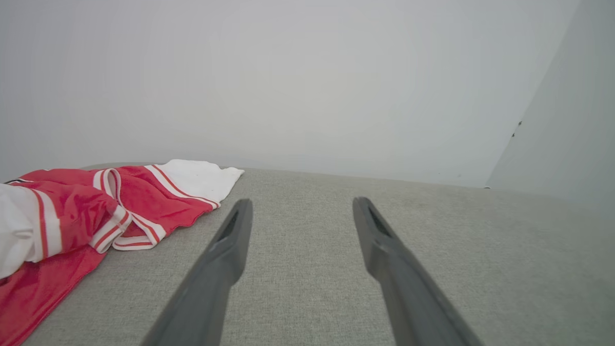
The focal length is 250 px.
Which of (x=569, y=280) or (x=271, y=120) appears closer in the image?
(x=569, y=280)

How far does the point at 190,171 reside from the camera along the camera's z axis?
395mm

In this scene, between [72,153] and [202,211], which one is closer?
[202,211]

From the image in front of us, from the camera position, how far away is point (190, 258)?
251mm

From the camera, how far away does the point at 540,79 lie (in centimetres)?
61.2

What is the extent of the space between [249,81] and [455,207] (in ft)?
1.442

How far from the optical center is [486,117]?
2.104 feet

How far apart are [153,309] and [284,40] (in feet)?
1.561

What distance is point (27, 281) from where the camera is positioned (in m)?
0.189

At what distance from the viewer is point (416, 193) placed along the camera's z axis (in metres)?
0.406

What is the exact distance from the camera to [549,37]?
0.567 m

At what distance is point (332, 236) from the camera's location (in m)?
0.296

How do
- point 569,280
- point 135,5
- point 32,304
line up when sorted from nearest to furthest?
point 32,304 → point 569,280 → point 135,5

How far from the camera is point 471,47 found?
552mm

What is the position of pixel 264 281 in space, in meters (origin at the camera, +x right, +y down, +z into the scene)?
(-0.040, 0.102, 0.237)

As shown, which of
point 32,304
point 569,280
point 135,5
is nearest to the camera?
point 32,304

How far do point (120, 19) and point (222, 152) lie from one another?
0.306m

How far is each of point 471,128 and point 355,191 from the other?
45.9cm

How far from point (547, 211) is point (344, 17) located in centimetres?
49.6

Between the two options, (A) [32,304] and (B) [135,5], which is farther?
(B) [135,5]

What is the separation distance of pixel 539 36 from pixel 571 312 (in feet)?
2.081

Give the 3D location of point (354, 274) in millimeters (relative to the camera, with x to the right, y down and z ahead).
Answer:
(47, 102, 254)

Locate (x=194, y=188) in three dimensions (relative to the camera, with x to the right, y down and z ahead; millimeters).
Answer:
(-159, 22, 352)
